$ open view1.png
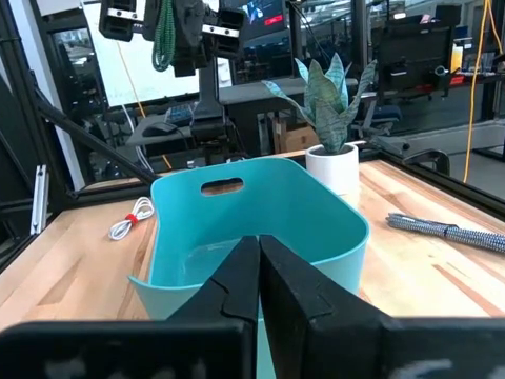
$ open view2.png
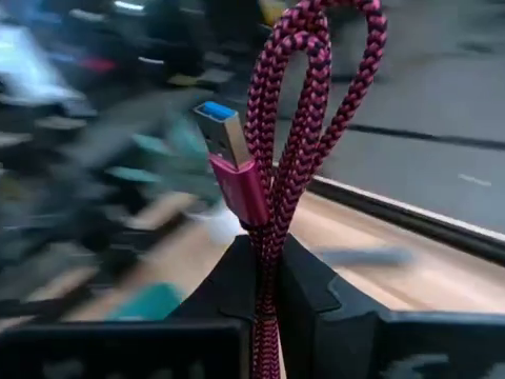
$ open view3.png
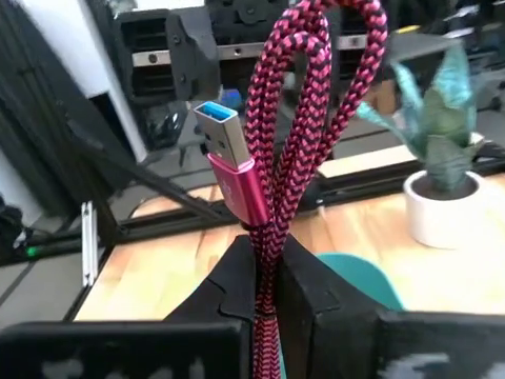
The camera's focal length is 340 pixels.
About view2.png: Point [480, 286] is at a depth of 0.39 metres.
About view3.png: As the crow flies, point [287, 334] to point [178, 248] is 0.57 metres.
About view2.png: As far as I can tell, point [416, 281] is 0.42 metres from the camera.
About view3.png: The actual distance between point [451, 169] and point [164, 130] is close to 3.41 metres.
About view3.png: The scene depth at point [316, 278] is 0.07 metres.
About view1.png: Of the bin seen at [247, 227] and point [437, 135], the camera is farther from point [437, 135].
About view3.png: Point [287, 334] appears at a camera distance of 0.07 metres.
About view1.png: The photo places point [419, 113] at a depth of 3.81 metres.
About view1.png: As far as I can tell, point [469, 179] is 2.76 metres from the camera.
